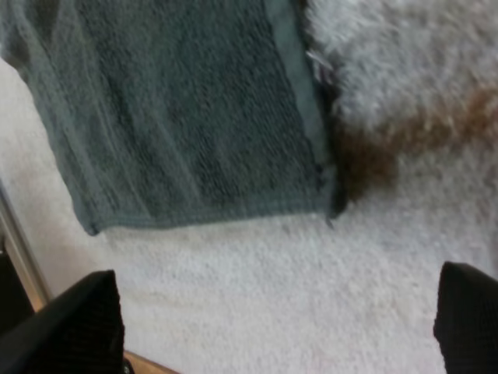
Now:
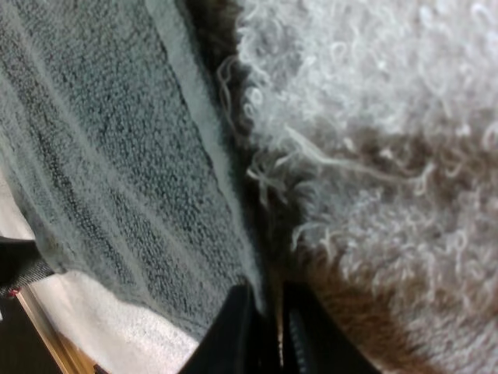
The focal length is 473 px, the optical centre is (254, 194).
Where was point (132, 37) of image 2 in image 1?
out of view
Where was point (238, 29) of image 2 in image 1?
out of view
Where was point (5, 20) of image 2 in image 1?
out of view
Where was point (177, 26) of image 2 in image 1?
out of view
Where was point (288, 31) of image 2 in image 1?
out of view
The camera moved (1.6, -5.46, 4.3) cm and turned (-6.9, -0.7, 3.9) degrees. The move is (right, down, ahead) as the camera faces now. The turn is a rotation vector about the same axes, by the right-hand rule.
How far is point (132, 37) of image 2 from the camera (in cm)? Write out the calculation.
Match in image 1: out of view, so can't triangulate
Estimated depth ≈ 11.5 cm
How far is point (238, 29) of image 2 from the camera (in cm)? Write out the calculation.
Match in image 1: out of view, so can't triangulate
Estimated depth ≈ 8.8 cm
